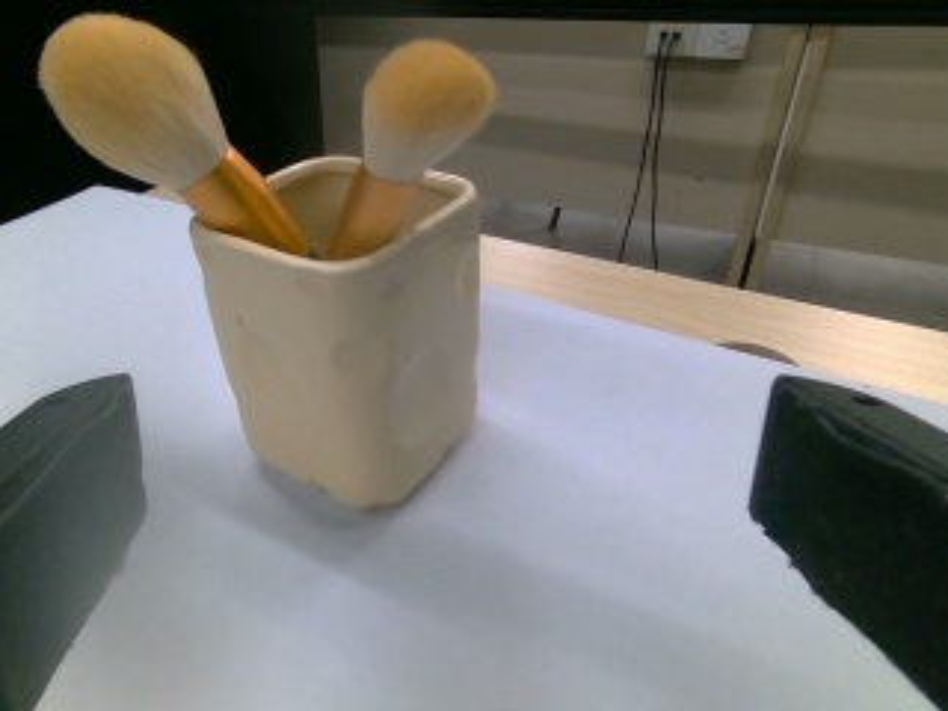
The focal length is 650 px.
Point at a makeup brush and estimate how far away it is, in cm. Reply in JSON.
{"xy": [428, 93], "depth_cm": 15.6}
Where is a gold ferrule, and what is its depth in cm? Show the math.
Location: (377, 199)
Edge pixels: (341, 210), (397, 229)
Apparent span = sqrt((397 - 341)^2 + (229 - 210)^2) = 59 px
True span: about 1.8 cm
Depth = focal length * true span / apparent span = 650 * 1.8 / 59 = 19.8 cm
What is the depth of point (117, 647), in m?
0.210
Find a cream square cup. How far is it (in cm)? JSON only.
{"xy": [348, 333], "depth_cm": 19.4}
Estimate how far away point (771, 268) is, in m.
1.442
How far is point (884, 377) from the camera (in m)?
0.318
